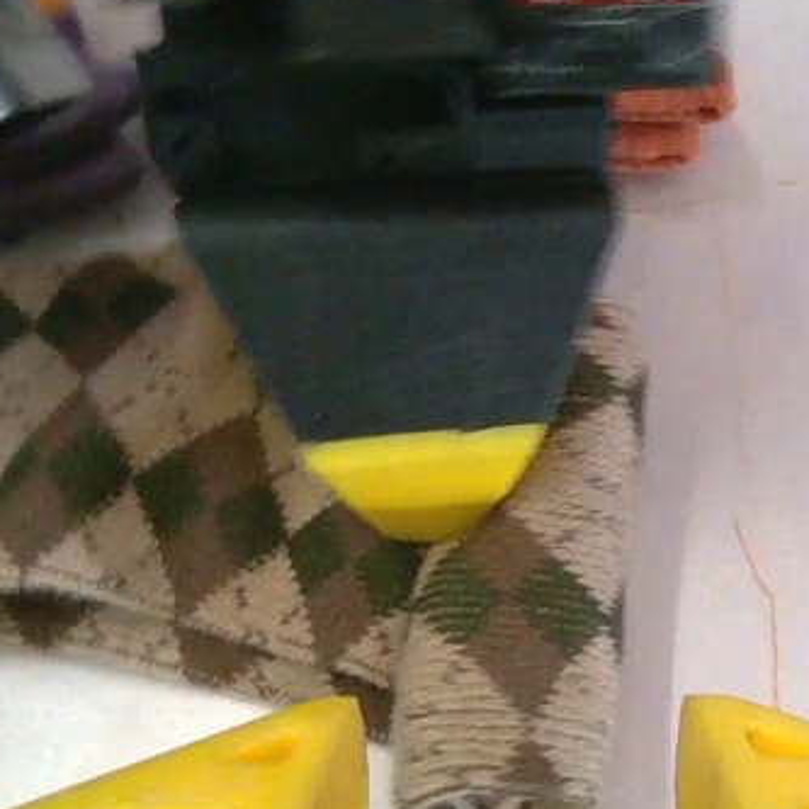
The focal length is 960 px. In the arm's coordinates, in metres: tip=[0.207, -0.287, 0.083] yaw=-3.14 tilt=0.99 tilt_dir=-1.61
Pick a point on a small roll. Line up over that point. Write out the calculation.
Small roll: pixel (506, 744)
Spot straight below the gripper: (507, 807)
Gap right in the picture ≈ 0.000 m
Gap up in the picture ≈ 0.007 m
Picture right, in the arm's axes = (cos(yaw), sin(yaw)) = (cos(-3.14), sin(-3.14)) = (-1.000, -0.002)
Picture up, in the arm's axes = (-sin(yaw), cos(yaw)) = (0.002, -1.000)
Move = gap right × picture right + gap up × picture up = 0.000 × (-1.000, -0.002) + 0.007 × (0.002, -1.000) = (0.000, -0.007) m
Target = tip + move = (0.207, -0.287) + (0.000, -0.007) = (0.207, -0.294) m
Length of the move = √(0.000² + (-0.007)²) = 0.007 m
Lined up to begin with (within 0.02 m)? 0.007 < 0.02, so yes
